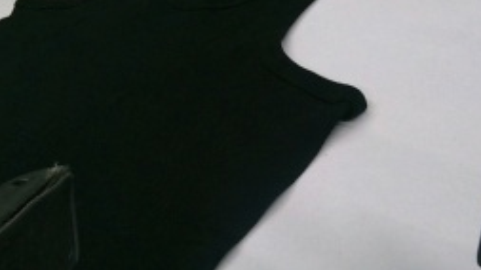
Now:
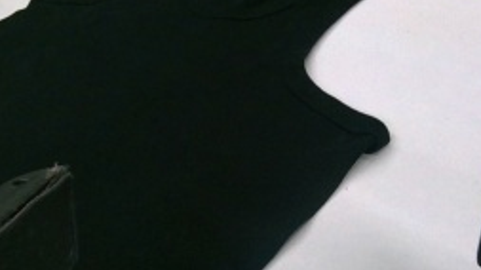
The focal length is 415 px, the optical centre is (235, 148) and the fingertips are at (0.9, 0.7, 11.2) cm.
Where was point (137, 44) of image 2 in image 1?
[118, 39]
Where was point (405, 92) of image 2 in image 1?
[381, 60]
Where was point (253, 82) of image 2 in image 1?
[232, 64]
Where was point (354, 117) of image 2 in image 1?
[331, 88]
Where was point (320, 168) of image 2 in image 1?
[298, 137]
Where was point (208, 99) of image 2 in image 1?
[188, 84]
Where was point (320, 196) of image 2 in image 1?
[300, 164]
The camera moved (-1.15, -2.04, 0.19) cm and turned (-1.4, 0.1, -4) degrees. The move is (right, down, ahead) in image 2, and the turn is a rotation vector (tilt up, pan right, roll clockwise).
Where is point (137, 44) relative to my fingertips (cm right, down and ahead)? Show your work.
Match in image 1: (118, 39)
Lens distortion: small
Without the rotation = (118, 39) rotated by (1.4, -0.1, 4) degrees = (125, 20)
Disparity in y = 20 − 44 = -24 px
Pixels from centre = 20 − 148 = -128 px
Depth = (focal length × move down − pixels from centre × move ahead) / disparity = (415 × (-2.04) − (-128) × 0.19) / (-24) = (-846.6 − (-24.32)) / (-24) = -822.28 / (-24) = 34.3 cm
Right of the camera = (x − centre x) × depth / focal length = (137 − 235) × 34.3 / 415 = -8.1 cm
Down from the camera = (y − centre y) × depth / focal length = (44 − 148) × 34.3 / 415 = -8.6 cm
Offset = (right, down, depth) − fingertips = (-8.1, -8.6, 34.3) − (0.9, 0.7, 11.2) = (-9.0, -9.3, 23.1) cm
Between the fingers? no
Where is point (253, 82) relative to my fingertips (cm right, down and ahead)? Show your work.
Match in image 1: (232, 64)
Lens distortion: small
Without the rotation = (232, 64) rotated by (1.4, -0.1, 4) degrees = (238, 53)
Disparity in y = 53 − 82 = -29 px
Pixels from centre = 53 − 148 = -95 px
Depth = (focal length × move down − pixels from centre × move ahead) / disparity = (415 × (-2.04) − (-95) × 0.19) / (-29) = (-846.6 − (-18.05)) / (-29) = -828.55 / (-29) = 28.6 cm
Right of the camera = (x − centre x) × depth / focal length = (253 − 235) × 28.6 / 415 = 1.2 cm
Down from the camera = (y − centre y) × depth / focal length = (82 − 148) × 28.6 / 415 = -4.5 cm
Offset = (right, down, depth) − fingertips = (1.2, -4.5, 28.6) − (0.9, 0.7, 11.2) = (0.3, -5.2, 17.4) cm
Between the fingers? no
